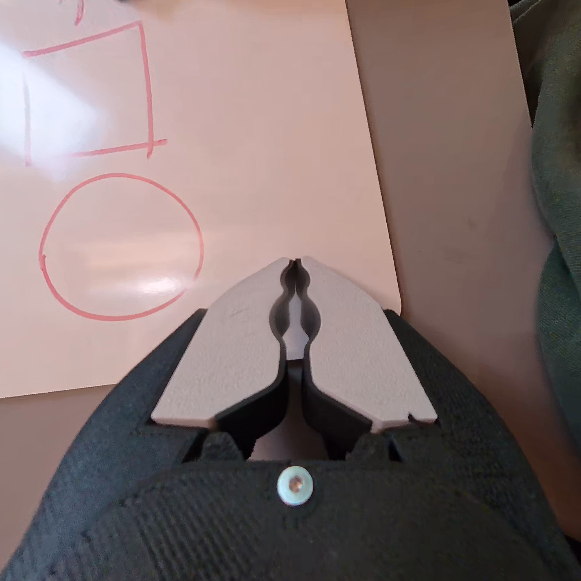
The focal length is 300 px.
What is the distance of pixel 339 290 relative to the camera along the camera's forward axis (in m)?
0.104

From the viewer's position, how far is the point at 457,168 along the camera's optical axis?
5.69 inches

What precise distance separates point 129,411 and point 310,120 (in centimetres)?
15.4

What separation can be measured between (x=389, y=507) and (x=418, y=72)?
0.622ft

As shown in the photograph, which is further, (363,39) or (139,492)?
(363,39)

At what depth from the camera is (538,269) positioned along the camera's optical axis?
13.6cm

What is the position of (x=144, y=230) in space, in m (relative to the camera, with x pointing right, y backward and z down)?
(-0.078, -0.160, -0.033)

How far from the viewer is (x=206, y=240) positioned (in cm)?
15.6

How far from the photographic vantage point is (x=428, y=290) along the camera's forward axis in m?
0.141

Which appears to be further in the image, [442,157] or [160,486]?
[442,157]

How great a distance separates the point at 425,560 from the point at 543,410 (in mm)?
128

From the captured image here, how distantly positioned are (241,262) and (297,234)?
1.25 inches

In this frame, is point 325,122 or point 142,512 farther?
point 325,122

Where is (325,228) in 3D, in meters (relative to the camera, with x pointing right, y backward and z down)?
(0.018, -0.149, -0.032)

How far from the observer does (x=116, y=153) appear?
6.56 inches

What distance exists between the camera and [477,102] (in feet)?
0.479

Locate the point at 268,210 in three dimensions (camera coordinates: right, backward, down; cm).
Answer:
(-1.1, -15.3, -4.3)

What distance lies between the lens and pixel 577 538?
124mm

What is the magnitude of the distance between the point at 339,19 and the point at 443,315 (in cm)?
16.8

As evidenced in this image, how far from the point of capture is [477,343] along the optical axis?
136mm

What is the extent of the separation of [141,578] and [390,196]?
0.154 metres
